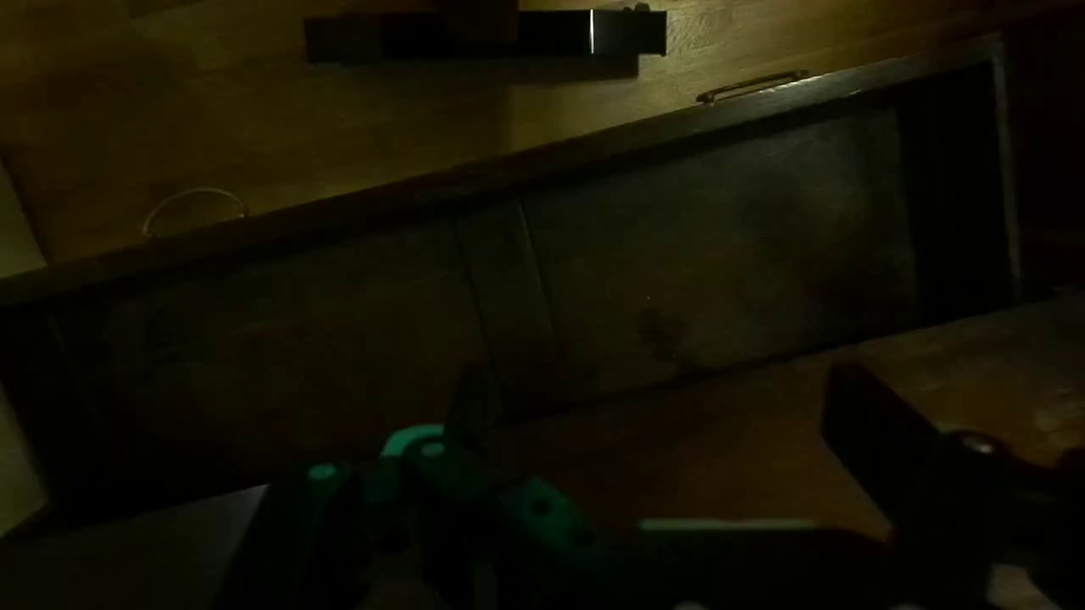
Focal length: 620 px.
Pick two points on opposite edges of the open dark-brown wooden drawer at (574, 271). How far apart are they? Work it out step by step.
Actual size ~ 89.6 cm
Edges: (14, 406), (1005, 169)
Apparent size = sqrt((1005 - 14)**2 + (406 - 169)**2) = 1019 px
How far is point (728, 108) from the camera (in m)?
0.52
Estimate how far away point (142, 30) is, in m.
1.17
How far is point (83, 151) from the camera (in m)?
1.22
